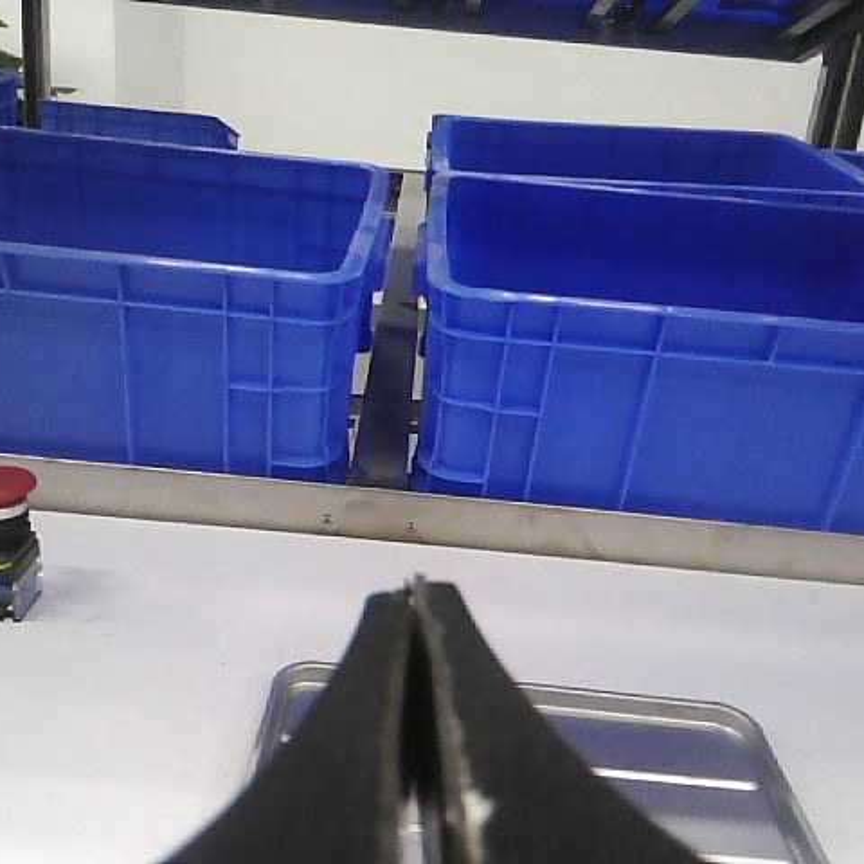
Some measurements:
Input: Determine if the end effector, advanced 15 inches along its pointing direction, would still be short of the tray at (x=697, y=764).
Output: Nope.
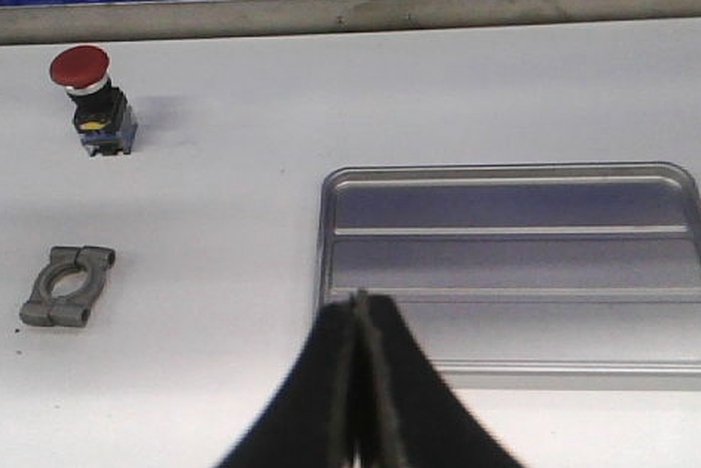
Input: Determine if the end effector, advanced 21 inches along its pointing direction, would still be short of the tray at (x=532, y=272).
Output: Nope.
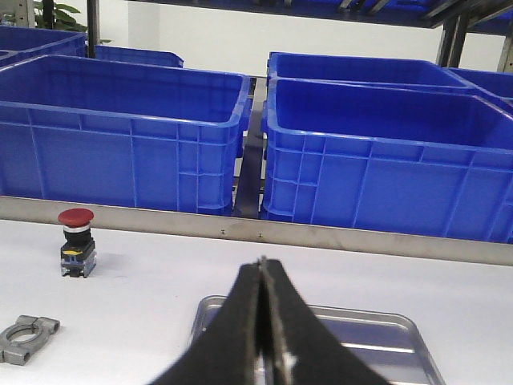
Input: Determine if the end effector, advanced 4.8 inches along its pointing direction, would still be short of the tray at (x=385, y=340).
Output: Yep.
